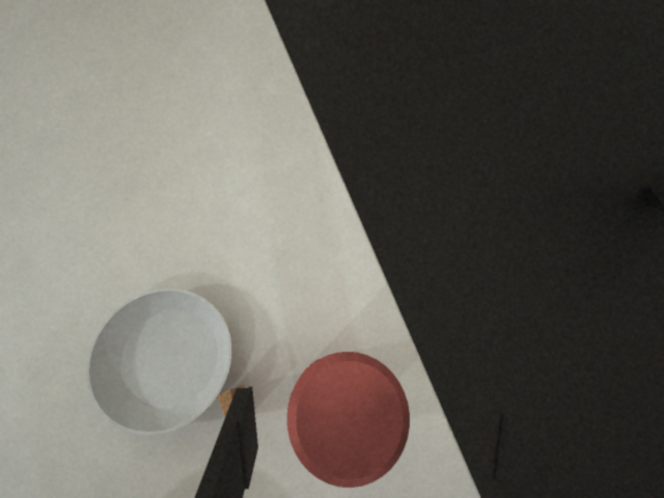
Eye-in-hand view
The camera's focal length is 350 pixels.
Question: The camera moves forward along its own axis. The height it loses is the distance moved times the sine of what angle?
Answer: 71 deg

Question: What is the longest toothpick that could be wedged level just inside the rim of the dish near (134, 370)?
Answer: 0.097 m

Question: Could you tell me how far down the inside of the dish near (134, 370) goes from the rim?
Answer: 0.018 m

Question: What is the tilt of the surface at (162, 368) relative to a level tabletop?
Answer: 0 deg

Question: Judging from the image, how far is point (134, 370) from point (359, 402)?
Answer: 0.201 m

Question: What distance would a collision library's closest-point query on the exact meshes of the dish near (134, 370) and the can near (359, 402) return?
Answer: 0.050 m

